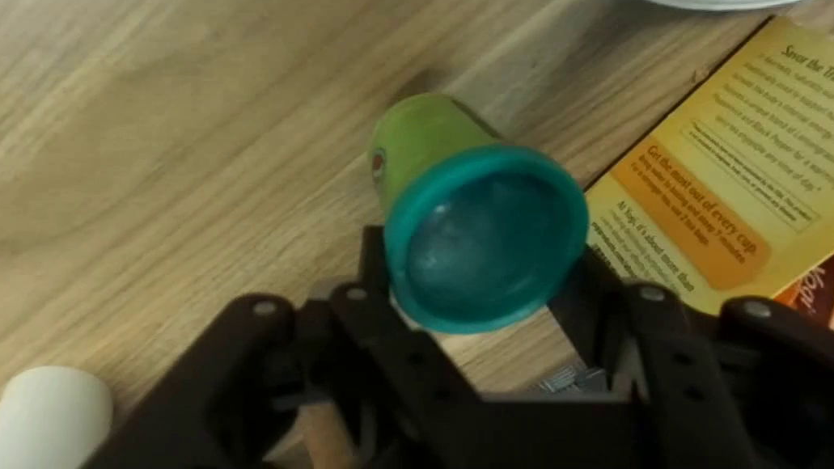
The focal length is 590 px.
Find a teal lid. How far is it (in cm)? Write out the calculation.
Pixel: (488, 243)
Endpoints: (386, 258), (587, 218)
Apparent span = sqrt((587 - 386)^2 + (258 - 218)^2) = 205 px
Physical span: about 4.9 cm
Depth = focal length * physical span / apparent span = 590 * 4.9 / 205 = 14.1 cm
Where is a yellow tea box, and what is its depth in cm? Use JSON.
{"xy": [723, 187], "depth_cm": 18.9}
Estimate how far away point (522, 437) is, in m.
0.081
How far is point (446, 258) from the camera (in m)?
0.150
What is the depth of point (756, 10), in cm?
20.2
